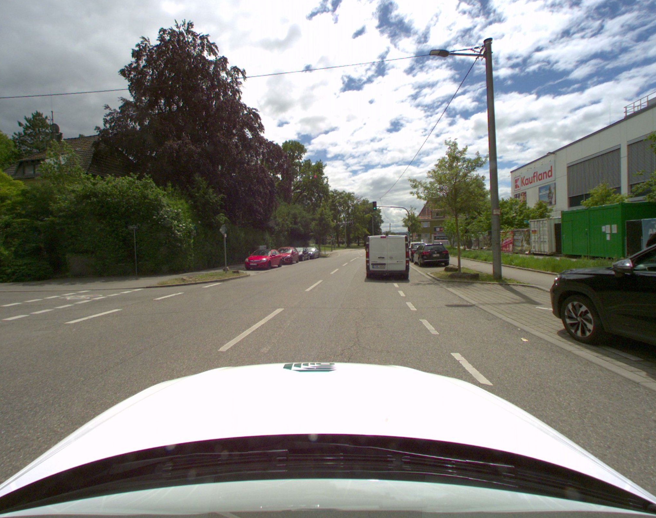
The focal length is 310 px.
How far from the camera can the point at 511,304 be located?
7.95 m

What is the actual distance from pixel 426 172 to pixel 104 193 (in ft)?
54.9

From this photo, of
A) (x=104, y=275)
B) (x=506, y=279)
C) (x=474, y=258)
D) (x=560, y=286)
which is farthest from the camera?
(x=474, y=258)

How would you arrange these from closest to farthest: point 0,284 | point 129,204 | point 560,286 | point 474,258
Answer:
point 560,286, point 0,284, point 129,204, point 474,258

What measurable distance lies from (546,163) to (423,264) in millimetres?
29805

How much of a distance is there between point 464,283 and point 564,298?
660cm

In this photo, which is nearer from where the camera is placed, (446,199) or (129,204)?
(446,199)

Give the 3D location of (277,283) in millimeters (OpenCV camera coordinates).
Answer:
(-2100, 976, 12788)

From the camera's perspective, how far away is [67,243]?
52.9 feet

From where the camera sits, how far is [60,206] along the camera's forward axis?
15.5 m

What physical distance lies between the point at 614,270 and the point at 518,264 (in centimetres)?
1332

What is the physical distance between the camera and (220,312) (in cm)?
732

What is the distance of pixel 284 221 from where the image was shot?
119 feet

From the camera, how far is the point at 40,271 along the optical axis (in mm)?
14521

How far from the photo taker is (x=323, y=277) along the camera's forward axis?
14621mm

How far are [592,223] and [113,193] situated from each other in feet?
89.5

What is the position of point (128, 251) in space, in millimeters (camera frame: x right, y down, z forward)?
(-11206, -434, 16785)

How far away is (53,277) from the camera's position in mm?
15133

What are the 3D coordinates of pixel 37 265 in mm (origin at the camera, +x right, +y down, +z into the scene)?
(-14610, 317, 14701)

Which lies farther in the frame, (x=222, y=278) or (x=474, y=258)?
(x=474, y=258)

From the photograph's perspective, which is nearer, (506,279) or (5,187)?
(506,279)

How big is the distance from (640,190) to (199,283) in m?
21.5

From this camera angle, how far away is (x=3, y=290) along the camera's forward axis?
1211cm
